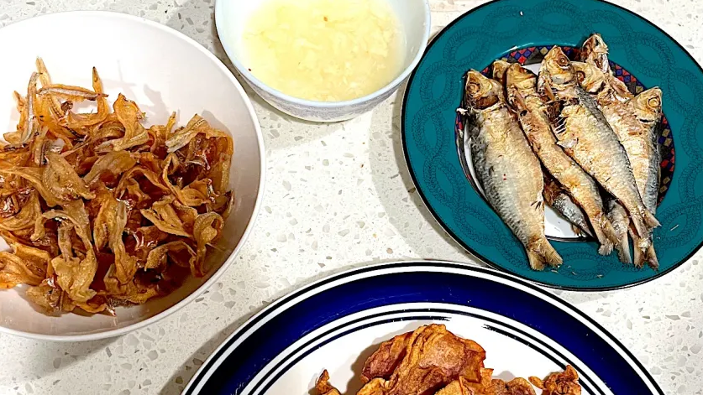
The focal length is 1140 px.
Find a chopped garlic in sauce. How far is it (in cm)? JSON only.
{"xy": [325, 43], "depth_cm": 60.7}
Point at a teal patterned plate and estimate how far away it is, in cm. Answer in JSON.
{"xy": [634, 65], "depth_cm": 64.2}
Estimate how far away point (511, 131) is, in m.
0.616
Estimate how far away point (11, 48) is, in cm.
54.5
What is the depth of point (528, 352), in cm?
58.9
